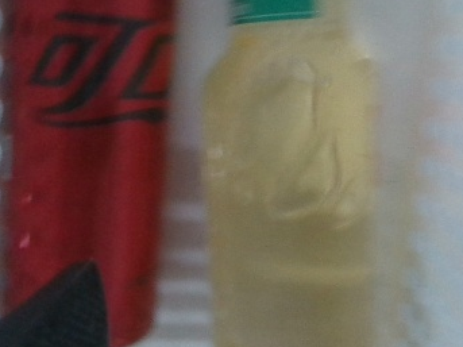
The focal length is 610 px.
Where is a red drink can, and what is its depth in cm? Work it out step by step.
Location: (89, 132)
Endpoints: (12, 136), (166, 145)
Span in pixels = √((166 - 12)² + (145 - 136)²) = 154 px
True span ≈ 5.2 cm
Depth = focal length · true span / span in pixels = 610 · 5.2 / 154 = 20.6 cm
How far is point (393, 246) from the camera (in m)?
0.271
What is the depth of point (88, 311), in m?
0.108
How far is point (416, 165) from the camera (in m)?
0.268
